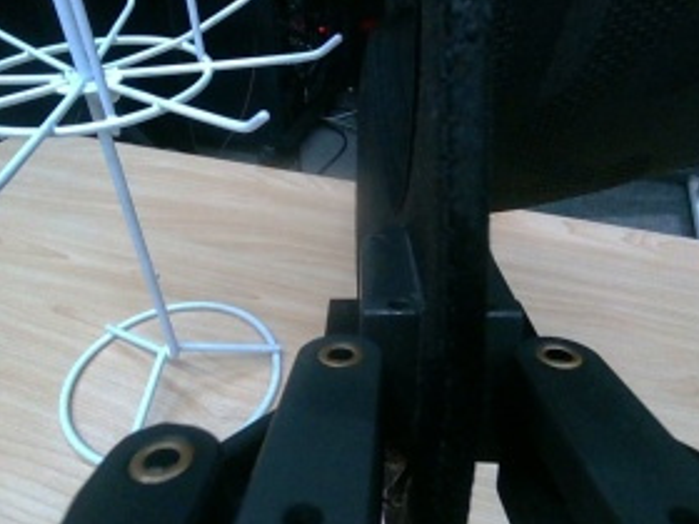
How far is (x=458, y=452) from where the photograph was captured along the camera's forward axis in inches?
2.71

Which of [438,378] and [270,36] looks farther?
[270,36]

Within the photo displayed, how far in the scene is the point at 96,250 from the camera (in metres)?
0.47

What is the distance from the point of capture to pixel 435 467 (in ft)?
0.23

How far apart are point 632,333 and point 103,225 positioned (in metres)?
0.45

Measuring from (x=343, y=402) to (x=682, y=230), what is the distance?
1695 mm

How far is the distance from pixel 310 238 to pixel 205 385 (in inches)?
6.73

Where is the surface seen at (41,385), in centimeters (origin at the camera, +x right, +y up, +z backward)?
(-19.9, -8.0, -35.6)

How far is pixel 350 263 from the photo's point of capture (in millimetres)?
450

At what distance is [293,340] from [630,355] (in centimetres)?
23.1

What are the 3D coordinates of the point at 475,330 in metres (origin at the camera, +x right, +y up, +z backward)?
(0.015, -0.008, -0.064)

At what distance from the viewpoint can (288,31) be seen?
180.1 centimetres

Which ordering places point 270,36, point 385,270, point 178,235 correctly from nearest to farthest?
point 385,270, point 178,235, point 270,36

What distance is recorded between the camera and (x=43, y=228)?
0.49 m

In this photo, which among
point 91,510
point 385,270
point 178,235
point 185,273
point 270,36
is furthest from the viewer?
point 270,36

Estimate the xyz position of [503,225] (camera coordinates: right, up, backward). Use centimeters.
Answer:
(13.9, 3.3, -48.7)

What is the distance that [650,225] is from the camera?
4.905 ft

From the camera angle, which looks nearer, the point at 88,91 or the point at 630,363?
the point at 88,91

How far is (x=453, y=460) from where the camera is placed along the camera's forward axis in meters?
0.07

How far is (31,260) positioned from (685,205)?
5.557 ft

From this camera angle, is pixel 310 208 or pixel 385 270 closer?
pixel 385 270

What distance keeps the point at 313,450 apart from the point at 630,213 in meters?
1.71

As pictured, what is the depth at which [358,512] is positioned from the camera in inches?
1.95
